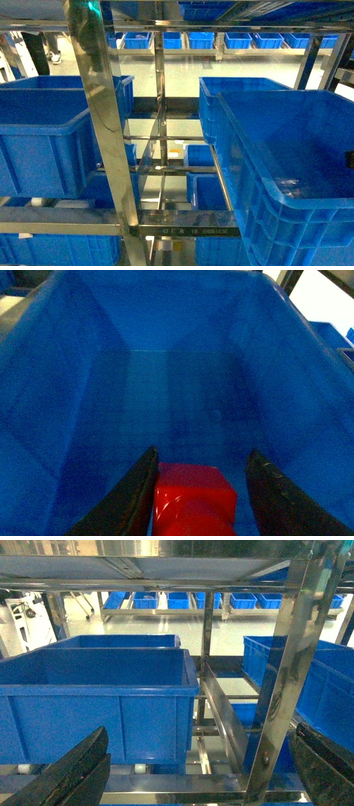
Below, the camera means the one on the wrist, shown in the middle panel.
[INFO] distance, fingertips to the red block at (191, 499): 2.6 centimeters
